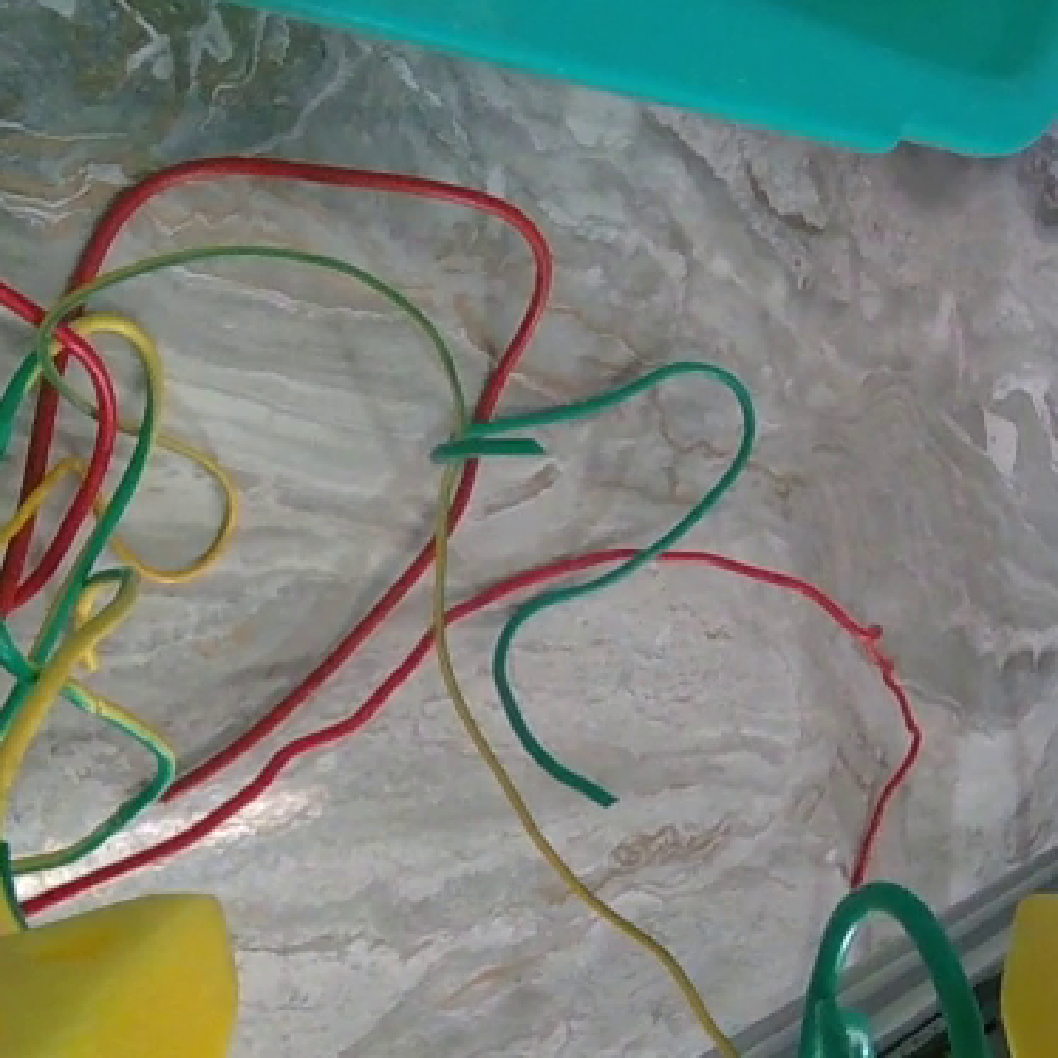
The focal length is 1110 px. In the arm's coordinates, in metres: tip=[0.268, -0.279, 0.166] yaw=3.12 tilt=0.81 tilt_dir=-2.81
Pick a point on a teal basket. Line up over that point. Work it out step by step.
Teal basket: pixel (855, 1)
Spot straight below the gripper: (37, 619)
Offset right in the image ~ 0.144 m
Offset up in the image ~ 0.116 m
Image right, in the arm's axes = (cos(yaw), sin(yaw)) = (cos(3.12), sin(3.12)) = (-1.000, 0.022)
Image up, in the arm's axes = (-sin(yaw), cos(yaw)) = (-0.022, -1.000)
Move = offset right * image right + offset up * image up = 0.144 * (-1.000, 0.022) + 0.116 * (-0.022, -1.000) = (-0.147, -0.113) m
Target = tip + move = (0.268, -0.279) + (-0.147, -0.113) = (0.121, -0.392) m
Length of the move = sqrt((-0.147)**2 + (-0.113)**2) = 0.185 m
Lined up before moving (within 0.02 m)? 0.185 >= 0.02, so no
